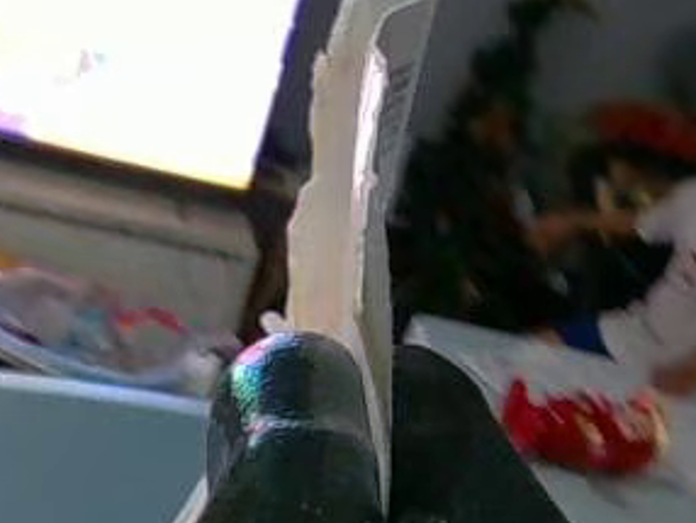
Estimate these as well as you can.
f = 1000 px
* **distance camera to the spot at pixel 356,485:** 70 mm
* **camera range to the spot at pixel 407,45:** 107 mm
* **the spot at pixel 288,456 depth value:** 71 mm
